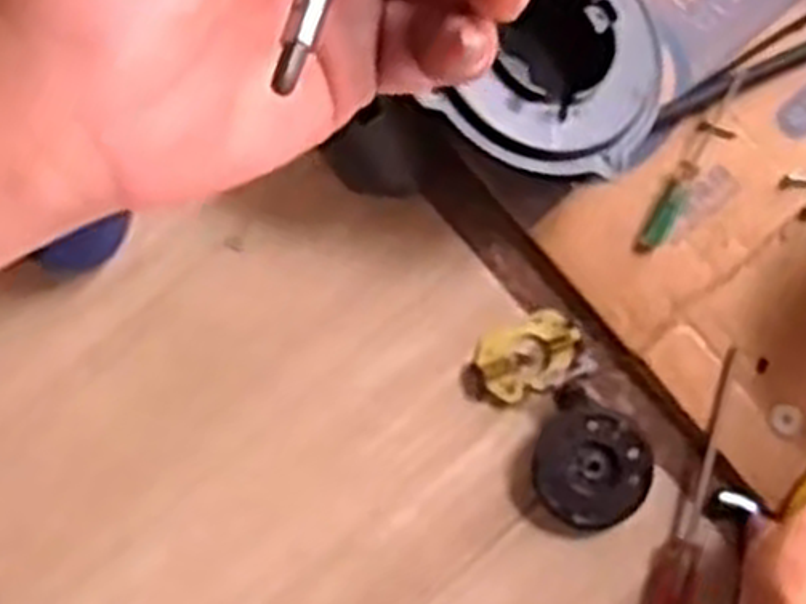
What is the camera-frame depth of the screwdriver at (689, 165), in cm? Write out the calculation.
Opposite edges: (738, 69), (641, 255)
Physical size across the line of sight ≈ 12.5 cm
Size in pixels = √((738 - 641)² + (255 - 69)²) = 210 px
Focal length ≈ 1260 px
Distance = focal length × physical size / size in pixels = 1260 × 12.5 / 210 = 75.0 cm
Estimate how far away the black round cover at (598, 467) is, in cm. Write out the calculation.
Opposite edges: (587, 399), (587, 536)
Physical size across the line of sight ≈ 8.0 cm
Size in pixels = 536 - 399 = 137 px
Distance = focal length × physical size / size in pixels = 1260 × 8.0 / 137 = 73.6 cm
